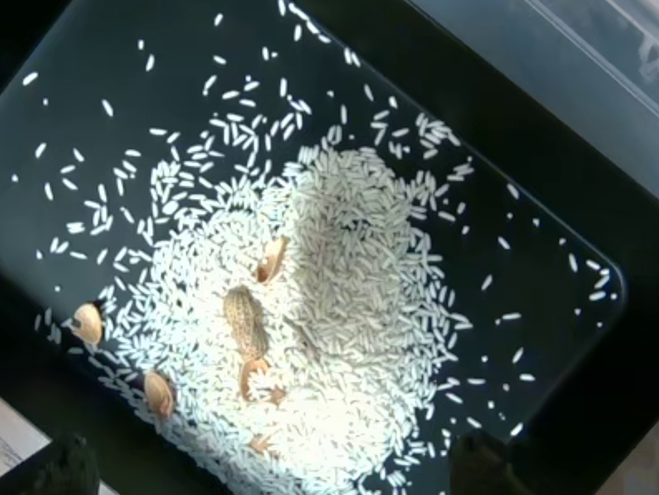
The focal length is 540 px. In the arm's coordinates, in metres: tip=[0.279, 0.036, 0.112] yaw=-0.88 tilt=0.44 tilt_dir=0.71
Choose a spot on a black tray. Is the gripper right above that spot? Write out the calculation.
Black tray: at (619, 384)
Spot straight below the gripper: (267, 352)
Offset right in the image ≈ 0.126 m
Offset up in the image ≈ -0.007 m
Image right, in the arm's axes = (cos(yaw), sin(yaw)) = (cos(-0.88), sin(-0.88)) = (0.637, -0.771)
Image up, in the arm's axes = (-sin(yaw), cos(yaw)) = (0.771, 0.637)
Move = offset right · image right + offset up · image up = 0.126 · (0.637, -0.771) + (-0.007) · (0.771, 0.637) = (0.075, -0.102) m
New position = tip + move = (0.279, 0.036) + (0.075, -0.102) = (0.354, -0.066) m
Length of the move = √(0.075² + (-0.102)²) = 0.127 m
Lined up (within 0.02 m)? 0.127 ≥ 0.02, so no
